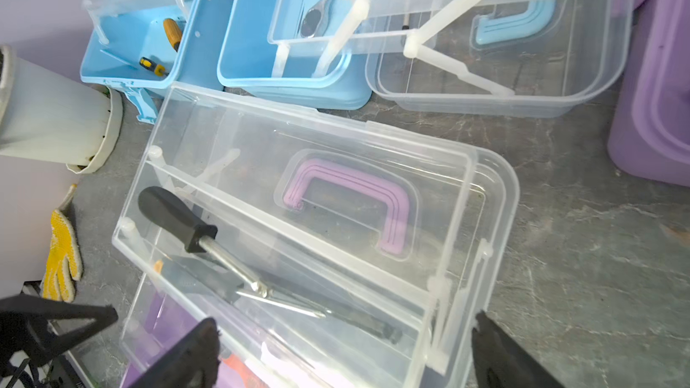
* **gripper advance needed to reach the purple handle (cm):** 17.1
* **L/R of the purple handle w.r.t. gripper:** right
